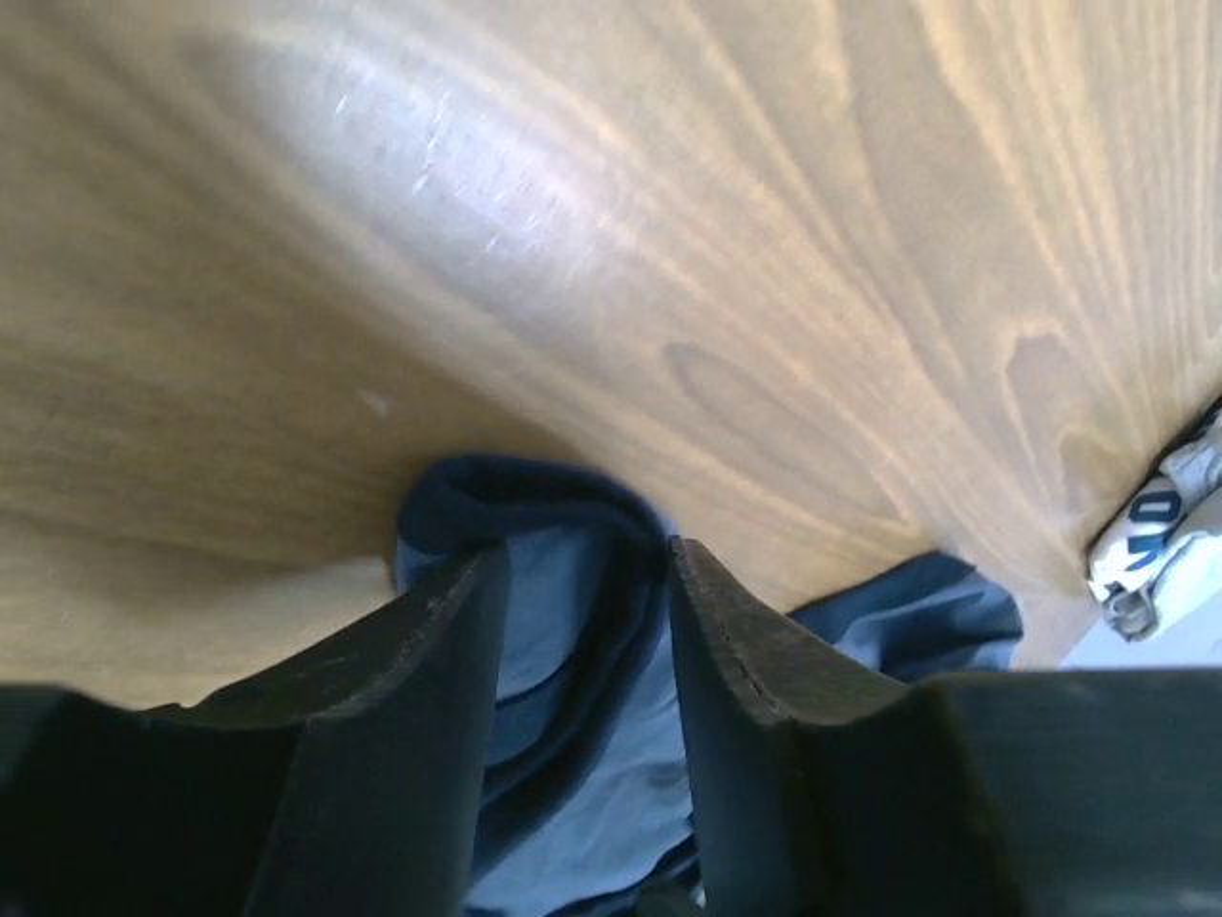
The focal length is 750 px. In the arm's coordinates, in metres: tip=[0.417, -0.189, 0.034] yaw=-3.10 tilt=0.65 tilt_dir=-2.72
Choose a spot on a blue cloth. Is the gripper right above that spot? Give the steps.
Blue cloth: pixel (569, 851)
Going straight down, the gripper lands at: (565, 528)
Gap right in the picture: about -0.003 m
Gap up in the picture: about -0.148 m
Picture right, in the arm's axes = (cos(yaw), sin(yaw)) = (cos(-3.10), sin(-3.10)) = (-0.999, -0.042)
Picture up, in the arm's axes = (-sin(yaw), cos(yaw)) = (0.042, -0.999)
Move = gap right * picture right + gap up * picture up = -0.003 * (-0.999, -0.042) + (-0.148) * (0.042, -0.999) = (-0.003, 0.148) m
Target = tip + move = (0.417, -0.189) + (-0.003, 0.148) = (0.414, -0.041) m
Distance to move = sqrt((-0.003)^2 + 0.148^2) = 0.148 m
Lined up (within 0.02 m)? 0.148 >= 0.02, so no
